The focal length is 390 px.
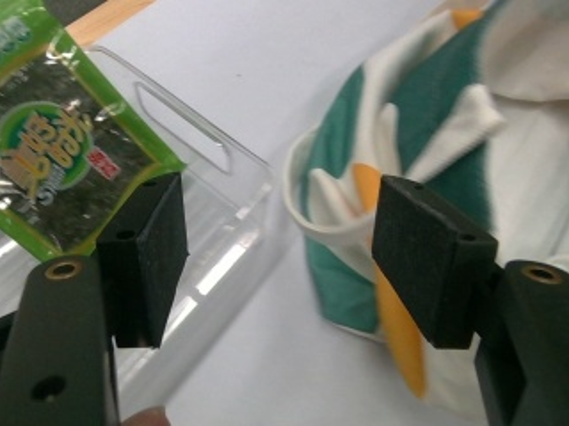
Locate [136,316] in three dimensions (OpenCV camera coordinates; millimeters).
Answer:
(-31, 22, 78)

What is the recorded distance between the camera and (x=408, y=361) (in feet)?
0.64

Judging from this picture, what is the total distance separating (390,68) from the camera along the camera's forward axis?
0.856 feet

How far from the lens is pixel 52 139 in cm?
21.0

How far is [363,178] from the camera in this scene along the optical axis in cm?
21.9

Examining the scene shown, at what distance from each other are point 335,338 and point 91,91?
212 mm

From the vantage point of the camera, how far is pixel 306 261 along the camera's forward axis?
26.8cm

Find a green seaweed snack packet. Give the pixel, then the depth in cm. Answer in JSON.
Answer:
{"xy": [29, 148], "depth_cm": 20.3}

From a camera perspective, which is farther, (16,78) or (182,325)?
(182,325)

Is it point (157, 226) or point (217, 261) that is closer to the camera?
point (157, 226)

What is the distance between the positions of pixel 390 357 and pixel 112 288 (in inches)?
8.24

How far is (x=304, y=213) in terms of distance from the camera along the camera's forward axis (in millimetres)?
268

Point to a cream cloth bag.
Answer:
(500,98)

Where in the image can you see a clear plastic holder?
(221,201)

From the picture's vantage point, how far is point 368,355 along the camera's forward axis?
24.3cm

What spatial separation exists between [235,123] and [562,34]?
264mm

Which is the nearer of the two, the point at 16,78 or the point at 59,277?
the point at 59,277

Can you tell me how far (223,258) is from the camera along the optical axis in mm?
262

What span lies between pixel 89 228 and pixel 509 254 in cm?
28.3

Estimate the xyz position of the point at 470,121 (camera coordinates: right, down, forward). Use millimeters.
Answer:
(73, -36, 158)
